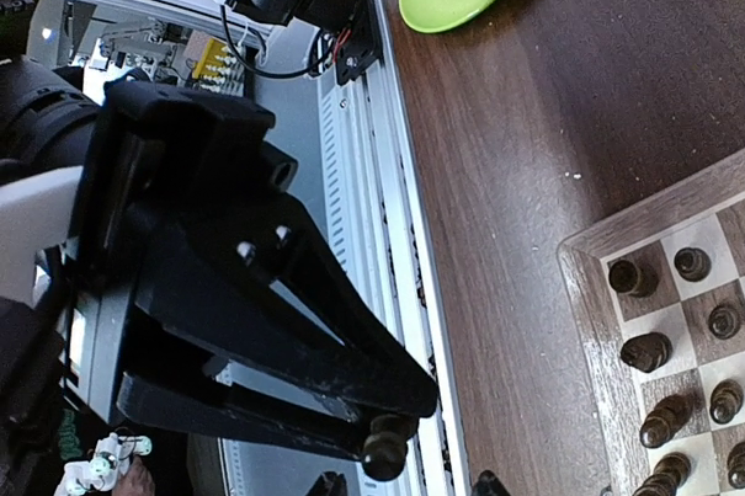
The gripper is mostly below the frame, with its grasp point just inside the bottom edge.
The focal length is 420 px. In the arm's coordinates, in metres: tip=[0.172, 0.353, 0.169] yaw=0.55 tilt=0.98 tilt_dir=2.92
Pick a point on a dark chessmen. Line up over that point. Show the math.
Dark chessmen: at (665, 419)
Where the gripper would land: (604, 411)
Offset right in the picture ≈ 0.037 m
Offset up in the picture ≈ 0.002 m
Picture right, in the arm's axes = (cos(yaw), sin(yaw)) = (cos(0.55), sin(0.55)) = (0.853, 0.523)
Picture up, in the arm's axes = (-sin(yaw), cos(yaw)) = (-0.523, 0.853)
Move = offset right · picture right + offset up · picture up = 0.037 · (0.853, 0.523) + 0.002 · (-0.523, 0.853) = (0.031, 0.021) m
Target = tip + move = (0.172, 0.353) + (0.031, 0.021) = (0.203, 0.374) m
Distance to move = √(0.031² + 0.021²) = 0.037 m
Lined up already (within 0.02 m)? 0.037 ≥ 0.02, so no
